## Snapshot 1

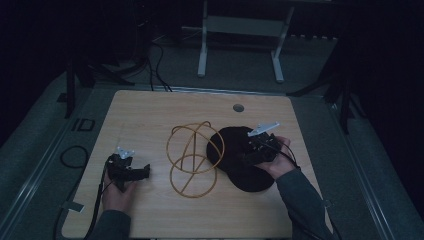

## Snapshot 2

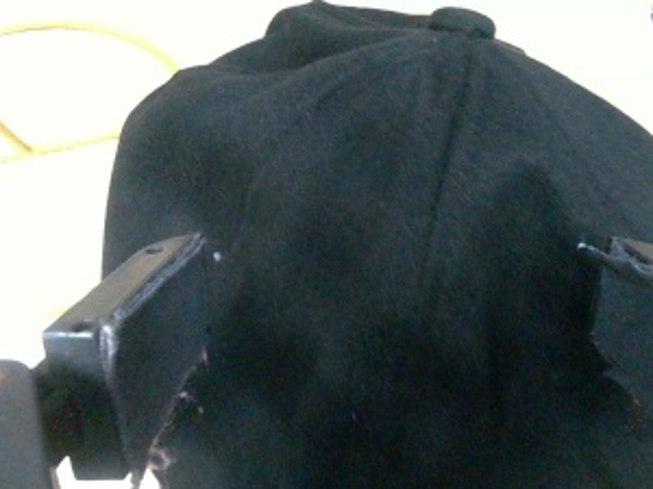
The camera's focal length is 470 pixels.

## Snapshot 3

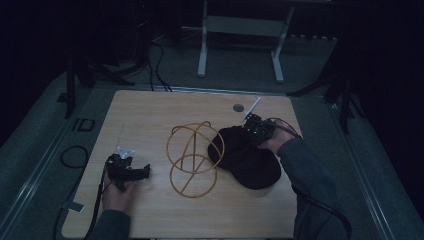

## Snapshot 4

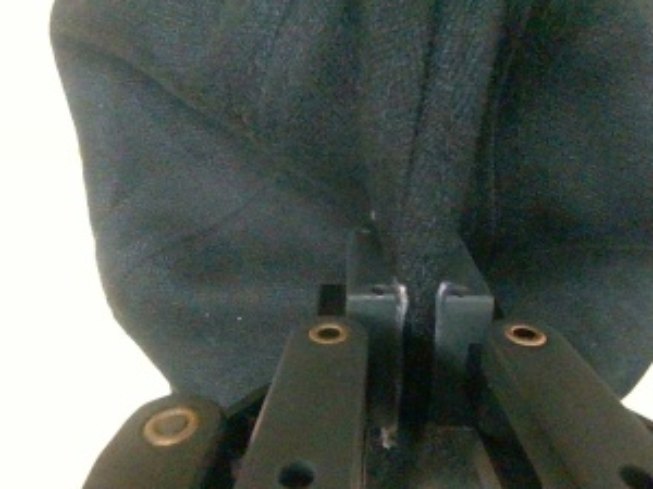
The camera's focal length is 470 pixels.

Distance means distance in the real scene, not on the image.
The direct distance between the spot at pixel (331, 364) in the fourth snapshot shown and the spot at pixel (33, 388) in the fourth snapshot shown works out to 21.8 centimetres.
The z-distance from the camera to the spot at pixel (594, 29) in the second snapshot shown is 26.2 centimetres.
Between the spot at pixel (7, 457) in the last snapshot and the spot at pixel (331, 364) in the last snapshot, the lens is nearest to the spot at pixel (331, 364) in the last snapshot.
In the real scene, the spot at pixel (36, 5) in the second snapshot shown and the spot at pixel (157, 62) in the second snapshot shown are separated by 7.5 centimetres, point to point.
